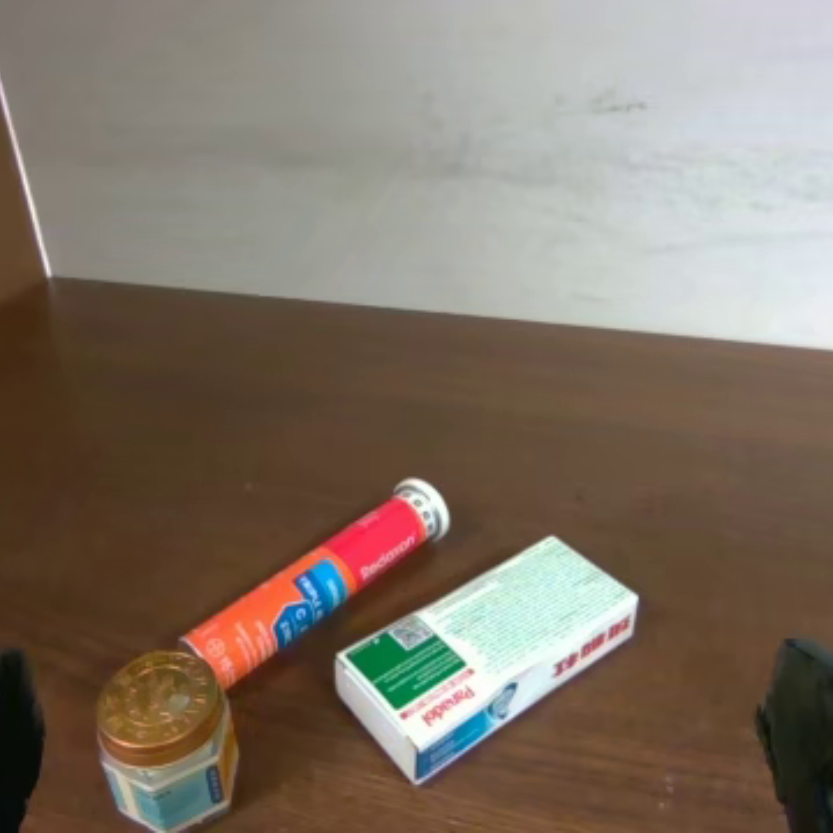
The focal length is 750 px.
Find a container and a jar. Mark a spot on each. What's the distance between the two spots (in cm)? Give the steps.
Container: at (264, 621), depth ≈ 30.7 cm
Jar: at (167, 741), depth ≈ 22.9 cm
Gap across the image ≈ 2.2 cm
Depth gap = 30.7 − 22.9 = 7.8 cm
Total distance = √(gap across the image² + depth gap²) = √(2.2² + 7.8²) = 8.1 cm
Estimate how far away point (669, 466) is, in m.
0.443
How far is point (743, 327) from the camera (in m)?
0.586
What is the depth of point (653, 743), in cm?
28.1
